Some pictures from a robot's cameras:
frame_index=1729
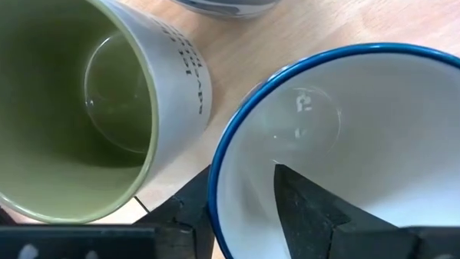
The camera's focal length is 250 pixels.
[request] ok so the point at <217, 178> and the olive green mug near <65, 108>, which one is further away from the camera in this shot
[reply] That's the olive green mug near <65, 108>.
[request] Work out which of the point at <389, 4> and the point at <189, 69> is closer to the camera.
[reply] Closer: the point at <189, 69>
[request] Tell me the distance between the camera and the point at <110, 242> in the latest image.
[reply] The camera is 3.4 centimeters from the point at <110, 242> in the latest image.
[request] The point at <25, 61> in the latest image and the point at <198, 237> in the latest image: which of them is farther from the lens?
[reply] The farther one is the point at <25, 61> in the latest image.
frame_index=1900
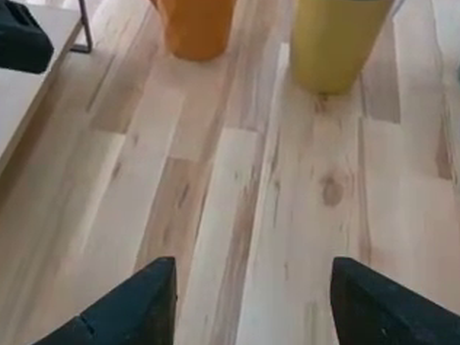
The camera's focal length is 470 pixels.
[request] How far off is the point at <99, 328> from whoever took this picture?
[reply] It's about 6.9 centimeters away.
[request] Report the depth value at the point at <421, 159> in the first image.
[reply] That's 10.7 centimeters.
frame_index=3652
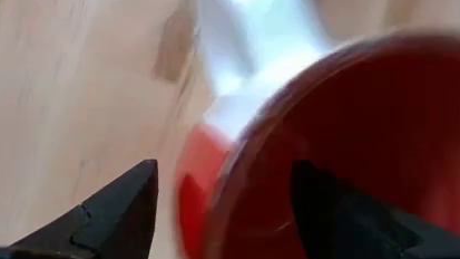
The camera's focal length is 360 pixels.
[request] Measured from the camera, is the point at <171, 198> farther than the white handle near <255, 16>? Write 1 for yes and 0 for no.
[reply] 1
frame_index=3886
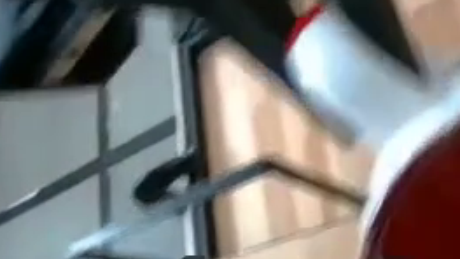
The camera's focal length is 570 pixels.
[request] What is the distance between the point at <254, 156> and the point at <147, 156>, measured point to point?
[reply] That's roughly 158.7 centimeters.
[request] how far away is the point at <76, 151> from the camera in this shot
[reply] 244.8 centimeters, roughly.
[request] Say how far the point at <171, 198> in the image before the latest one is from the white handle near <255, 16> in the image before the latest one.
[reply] Looks like 10.8 centimeters.
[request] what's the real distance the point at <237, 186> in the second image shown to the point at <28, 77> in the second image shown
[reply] Approximately 21.4 centimeters.
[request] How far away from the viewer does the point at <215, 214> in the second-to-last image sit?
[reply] I'd say 6.2 centimeters.
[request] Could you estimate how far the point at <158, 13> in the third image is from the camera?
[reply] About 15.8 centimeters from the camera.
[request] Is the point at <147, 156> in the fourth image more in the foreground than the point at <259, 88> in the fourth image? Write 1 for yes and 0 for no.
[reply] 0
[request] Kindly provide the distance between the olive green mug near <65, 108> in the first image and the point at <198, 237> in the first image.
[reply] Looks like 13.7 centimeters.
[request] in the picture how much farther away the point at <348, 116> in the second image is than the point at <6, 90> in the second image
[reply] About 7.5 centimeters.
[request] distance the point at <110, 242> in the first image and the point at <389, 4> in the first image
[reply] Around 17.9 centimeters, point to point.
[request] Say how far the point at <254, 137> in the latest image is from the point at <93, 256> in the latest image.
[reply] That's roughly 21.2 centimeters.
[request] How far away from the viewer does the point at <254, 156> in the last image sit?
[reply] The depth is 56.7 centimeters.
